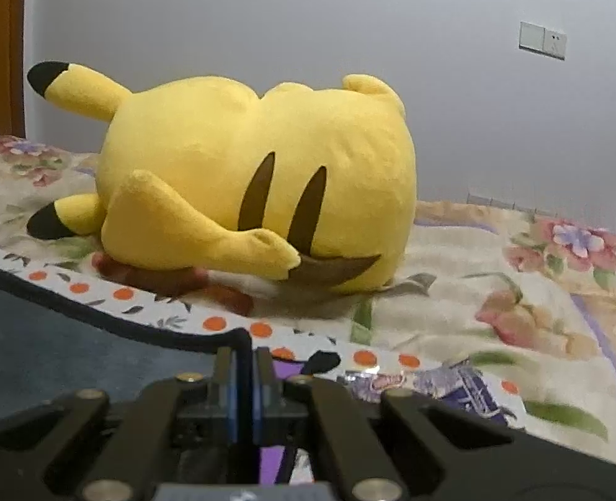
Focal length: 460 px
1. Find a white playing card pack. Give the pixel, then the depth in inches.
I don't see a white playing card pack.
